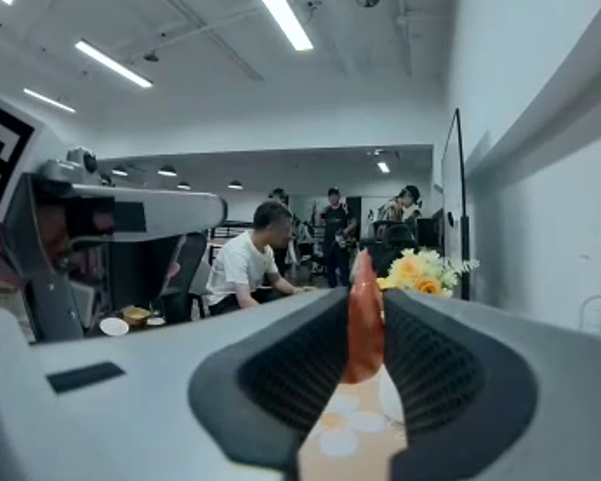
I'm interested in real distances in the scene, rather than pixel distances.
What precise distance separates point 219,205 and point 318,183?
17.356 feet

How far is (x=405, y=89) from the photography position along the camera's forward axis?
9.086ft

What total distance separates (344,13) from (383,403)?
113.73 inches

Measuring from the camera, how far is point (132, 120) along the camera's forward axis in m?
5.300

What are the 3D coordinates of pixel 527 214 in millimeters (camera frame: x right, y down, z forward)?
(1046, -59, 943)

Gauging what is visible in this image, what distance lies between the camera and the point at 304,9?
1964 mm

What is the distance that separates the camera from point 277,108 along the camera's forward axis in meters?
3.656

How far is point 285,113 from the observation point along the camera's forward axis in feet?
11.801

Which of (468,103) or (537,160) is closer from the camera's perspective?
(537,160)

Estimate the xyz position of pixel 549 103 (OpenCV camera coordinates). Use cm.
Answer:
(74.1, -37.2, 47.9)

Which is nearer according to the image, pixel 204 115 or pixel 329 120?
pixel 329 120

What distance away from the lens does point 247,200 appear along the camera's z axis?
6102 mm

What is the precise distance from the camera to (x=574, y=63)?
28.8 cm

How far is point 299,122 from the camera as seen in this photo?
3502 millimetres

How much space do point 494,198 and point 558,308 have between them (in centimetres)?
98.4

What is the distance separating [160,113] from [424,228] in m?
5.578

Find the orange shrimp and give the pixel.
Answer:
[363, 323]

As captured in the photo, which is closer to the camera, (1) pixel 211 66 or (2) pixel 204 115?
(1) pixel 211 66
